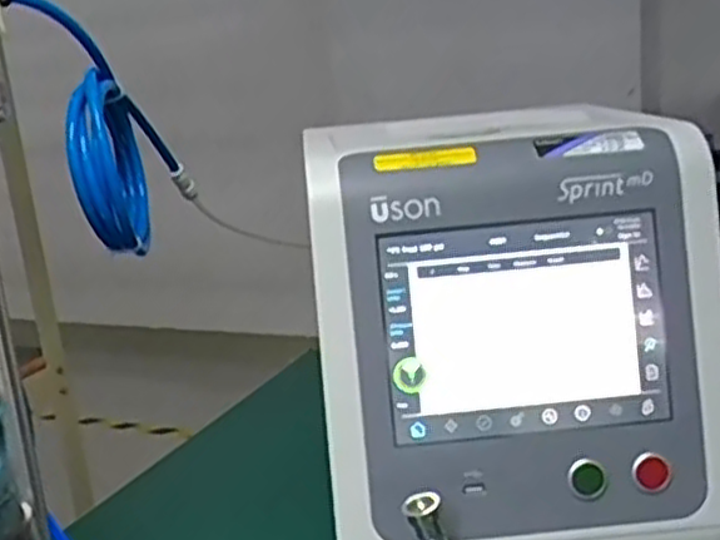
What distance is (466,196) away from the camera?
539 mm

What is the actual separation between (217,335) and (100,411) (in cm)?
43.1

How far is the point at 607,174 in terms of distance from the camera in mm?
528

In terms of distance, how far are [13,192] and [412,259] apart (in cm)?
87.6

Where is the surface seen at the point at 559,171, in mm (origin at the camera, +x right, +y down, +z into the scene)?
(123, -61, 538)

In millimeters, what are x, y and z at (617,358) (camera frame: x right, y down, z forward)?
(170, 59, 575)

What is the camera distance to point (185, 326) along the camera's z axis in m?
2.83

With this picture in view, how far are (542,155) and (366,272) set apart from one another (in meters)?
0.13

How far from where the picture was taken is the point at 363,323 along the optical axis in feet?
1.76

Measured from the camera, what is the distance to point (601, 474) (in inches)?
20.87

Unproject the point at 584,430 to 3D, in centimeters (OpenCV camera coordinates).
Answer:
(13.7, 9.8, 53.3)

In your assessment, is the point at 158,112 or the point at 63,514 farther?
the point at 158,112

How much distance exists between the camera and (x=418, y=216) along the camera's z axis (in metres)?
0.54

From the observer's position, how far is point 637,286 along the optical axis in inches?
21.08

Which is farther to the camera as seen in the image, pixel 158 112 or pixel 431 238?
pixel 158 112

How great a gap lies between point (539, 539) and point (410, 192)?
0.23 m

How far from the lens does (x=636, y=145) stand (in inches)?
21.62

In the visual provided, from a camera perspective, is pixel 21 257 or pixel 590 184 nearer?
pixel 590 184

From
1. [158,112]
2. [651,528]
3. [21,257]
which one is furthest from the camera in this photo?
[158,112]

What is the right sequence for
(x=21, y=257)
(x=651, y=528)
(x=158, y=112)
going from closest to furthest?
1. (x=651, y=528)
2. (x=21, y=257)
3. (x=158, y=112)

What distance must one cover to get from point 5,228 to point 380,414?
0.90m

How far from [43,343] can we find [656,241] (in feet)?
3.28

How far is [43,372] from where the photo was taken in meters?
1.28
